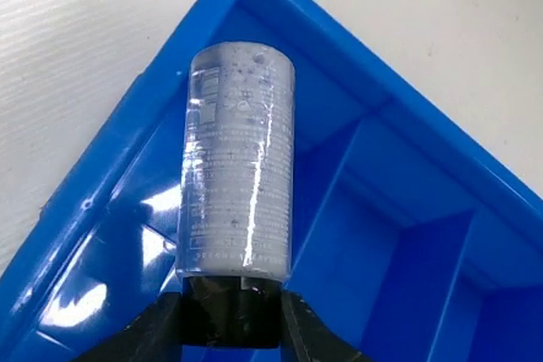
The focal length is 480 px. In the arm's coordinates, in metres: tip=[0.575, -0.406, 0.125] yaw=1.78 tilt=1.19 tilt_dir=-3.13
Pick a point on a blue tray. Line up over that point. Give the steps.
Blue tray: at (435, 264)
Where the gripper would land: (228, 302)
Error right in the picture ≈ 0.138 m
Error up in the picture ≈ 0.034 m
Picture right, in the arm's axes = (cos(yaw), sin(yaw)) = (cos(1.78), sin(1.78)) = (-0.208, 0.978)
Picture up, in the arm's axes = (-sin(yaw), cos(yaw)) = (-0.978, -0.208)
Move = error right · picture right + error up · picture up = 0.138 · (-0.208, 0.978) + 0.034 · (-0.978, -0.208) = (-0.062, 0.128) m
Target = tip + move = (0.575, -0.406) + (-0.062, 0.128) = (0.513, -0.278) m
Length of the move = √((-0.062)² + 0.128²) = 0.142 m
Lined up to begin with (within 0.02 m)? 0.142 ≥ 0.02, so no
